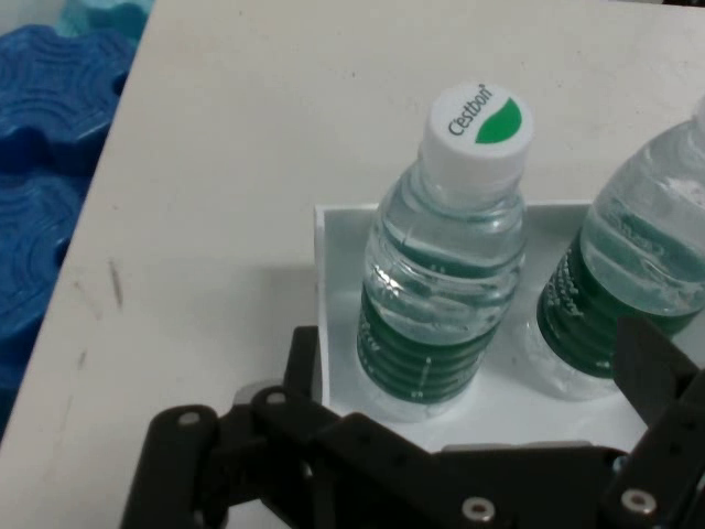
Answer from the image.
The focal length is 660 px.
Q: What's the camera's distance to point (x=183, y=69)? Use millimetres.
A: 478 millimetres
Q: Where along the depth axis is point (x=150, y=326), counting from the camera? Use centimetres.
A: 36.1 centimetres
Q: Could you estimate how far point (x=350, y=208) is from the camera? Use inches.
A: 12.2 inches
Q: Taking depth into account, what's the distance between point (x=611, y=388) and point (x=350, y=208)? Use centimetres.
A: 15.5 centimetres
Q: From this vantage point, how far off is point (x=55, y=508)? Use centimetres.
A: 30.7 centimetres
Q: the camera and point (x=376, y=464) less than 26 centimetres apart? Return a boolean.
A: true
